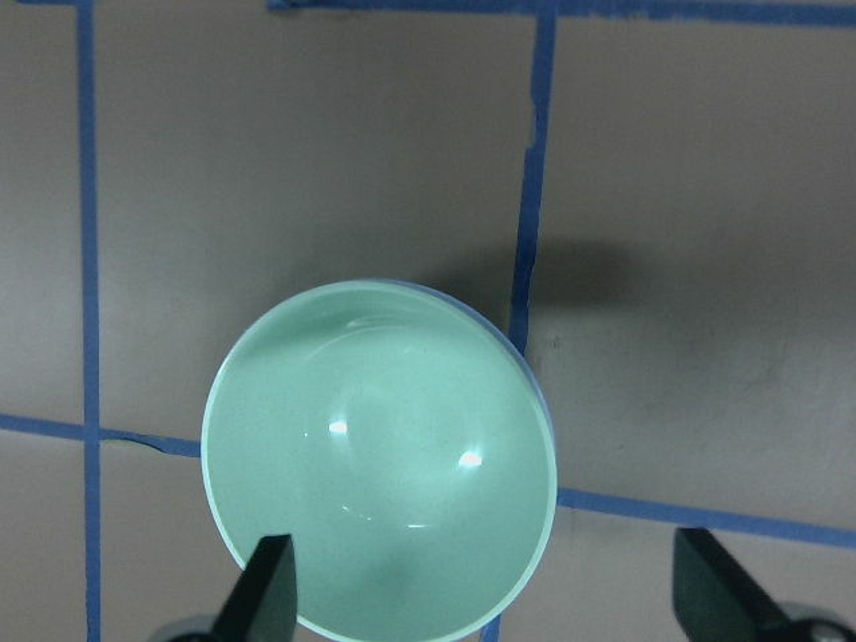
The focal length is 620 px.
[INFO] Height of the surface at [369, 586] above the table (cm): 6
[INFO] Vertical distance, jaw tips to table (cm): 16
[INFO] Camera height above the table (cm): 32
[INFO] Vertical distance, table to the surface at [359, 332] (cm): 2
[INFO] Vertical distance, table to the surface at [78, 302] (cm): 0
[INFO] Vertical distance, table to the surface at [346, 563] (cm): 5
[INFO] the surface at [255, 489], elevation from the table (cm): 6
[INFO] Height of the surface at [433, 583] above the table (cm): 6
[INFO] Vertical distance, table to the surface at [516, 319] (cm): 0
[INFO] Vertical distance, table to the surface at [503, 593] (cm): 8
